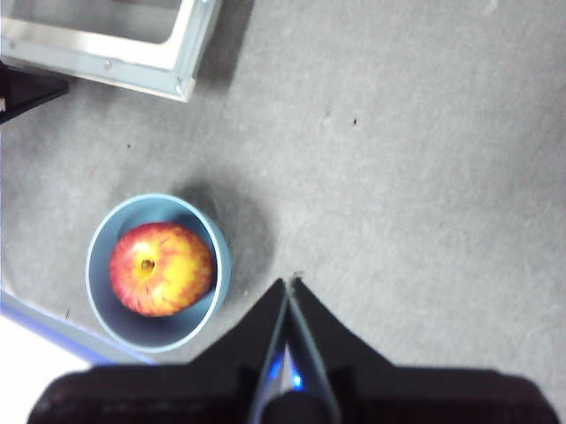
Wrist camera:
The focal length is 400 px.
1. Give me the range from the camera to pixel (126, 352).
386 millimeters
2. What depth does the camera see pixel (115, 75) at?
347 millimeters
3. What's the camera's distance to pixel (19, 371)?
423 millimeters
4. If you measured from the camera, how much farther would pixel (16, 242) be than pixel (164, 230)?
118 millimeters
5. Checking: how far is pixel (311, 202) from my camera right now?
333 millimeters
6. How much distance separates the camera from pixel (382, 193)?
316 millimeters
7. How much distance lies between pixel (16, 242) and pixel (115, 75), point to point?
223 millimeters
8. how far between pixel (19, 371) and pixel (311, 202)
365 millimeters
